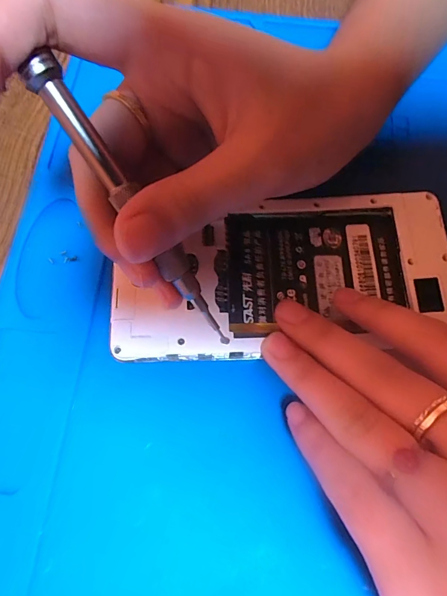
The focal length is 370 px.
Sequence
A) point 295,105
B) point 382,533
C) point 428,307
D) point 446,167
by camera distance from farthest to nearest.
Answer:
point 446,167 → point 428,307 → point 295,105 → point 382,533

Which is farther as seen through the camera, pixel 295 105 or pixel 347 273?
pixel 347 273

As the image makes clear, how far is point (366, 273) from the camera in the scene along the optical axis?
159 mm

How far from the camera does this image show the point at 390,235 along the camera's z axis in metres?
0.164

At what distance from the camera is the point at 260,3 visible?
0.719 feet

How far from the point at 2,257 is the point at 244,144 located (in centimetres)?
12.2

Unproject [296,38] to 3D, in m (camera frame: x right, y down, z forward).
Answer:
(0.042, -0.150, 0.214)

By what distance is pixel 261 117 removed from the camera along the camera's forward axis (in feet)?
0.366

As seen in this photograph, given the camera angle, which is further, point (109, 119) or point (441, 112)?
point (441, 112)

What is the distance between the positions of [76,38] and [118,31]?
0.036 feet

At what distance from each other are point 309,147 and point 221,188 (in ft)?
0.108

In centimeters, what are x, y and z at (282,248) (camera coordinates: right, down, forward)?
(2.6, -2.2, 16.3)

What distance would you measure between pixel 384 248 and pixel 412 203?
24mm

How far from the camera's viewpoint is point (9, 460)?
0.138m

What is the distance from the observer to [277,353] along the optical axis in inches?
5.41

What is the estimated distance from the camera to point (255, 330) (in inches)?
5.91

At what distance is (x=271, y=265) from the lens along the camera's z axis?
160mm

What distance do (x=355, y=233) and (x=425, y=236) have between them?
0.029 meters

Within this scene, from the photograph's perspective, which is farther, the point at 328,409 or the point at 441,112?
the point at 441,112

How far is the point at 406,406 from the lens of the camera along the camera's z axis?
0.107 m

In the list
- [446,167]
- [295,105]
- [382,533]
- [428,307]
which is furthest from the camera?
[446,167]

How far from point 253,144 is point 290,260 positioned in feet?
0.202

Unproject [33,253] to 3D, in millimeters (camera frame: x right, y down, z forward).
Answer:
(-84, -20, 164)
